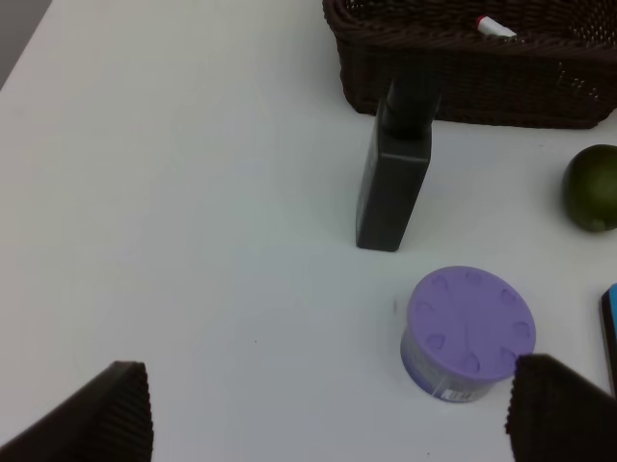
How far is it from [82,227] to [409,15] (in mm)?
379

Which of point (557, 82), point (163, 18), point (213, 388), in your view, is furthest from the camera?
point (163, 18)

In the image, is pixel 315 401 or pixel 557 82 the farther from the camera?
pixel 557 82

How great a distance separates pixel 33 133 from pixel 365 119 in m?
0.28

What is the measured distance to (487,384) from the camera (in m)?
0.34

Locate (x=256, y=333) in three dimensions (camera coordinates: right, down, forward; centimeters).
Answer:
(-3.8, 6.7, 39.4)

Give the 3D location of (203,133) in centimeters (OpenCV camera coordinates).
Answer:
(-9.5, -8.7, 50.5)

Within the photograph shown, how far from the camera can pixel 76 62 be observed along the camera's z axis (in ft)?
1.79

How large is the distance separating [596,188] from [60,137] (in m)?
0.42

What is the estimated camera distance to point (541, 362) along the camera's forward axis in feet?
0.37

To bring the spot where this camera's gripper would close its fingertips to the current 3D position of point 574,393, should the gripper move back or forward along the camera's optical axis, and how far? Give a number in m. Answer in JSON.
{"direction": "back", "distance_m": 0.024}

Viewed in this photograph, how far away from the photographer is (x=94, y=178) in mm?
465

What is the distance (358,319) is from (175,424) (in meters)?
0.14

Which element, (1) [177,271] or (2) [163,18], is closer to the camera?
(1) [177,271]

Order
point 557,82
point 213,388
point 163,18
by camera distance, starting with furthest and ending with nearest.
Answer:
point 163,18
point 557,82
point 213,388

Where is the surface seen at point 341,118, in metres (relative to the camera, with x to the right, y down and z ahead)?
(0.025, -0.104, 0.529)

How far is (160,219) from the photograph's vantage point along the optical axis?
1.461 feet

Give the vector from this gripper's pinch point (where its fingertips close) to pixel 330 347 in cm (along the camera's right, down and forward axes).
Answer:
(0.8, 4.7, 26.8)

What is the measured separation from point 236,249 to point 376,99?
0.18 m

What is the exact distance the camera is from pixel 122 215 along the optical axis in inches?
17.52

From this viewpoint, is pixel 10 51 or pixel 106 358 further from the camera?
pixel 10 51

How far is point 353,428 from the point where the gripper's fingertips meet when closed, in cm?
25.5

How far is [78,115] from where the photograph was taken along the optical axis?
50.6 centimetres

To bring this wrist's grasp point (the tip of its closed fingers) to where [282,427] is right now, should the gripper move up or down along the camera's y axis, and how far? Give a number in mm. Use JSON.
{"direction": "down", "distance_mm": 88}

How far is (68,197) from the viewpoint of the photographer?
0.45 m

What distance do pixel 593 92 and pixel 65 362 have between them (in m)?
0.45

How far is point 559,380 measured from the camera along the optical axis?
104mm
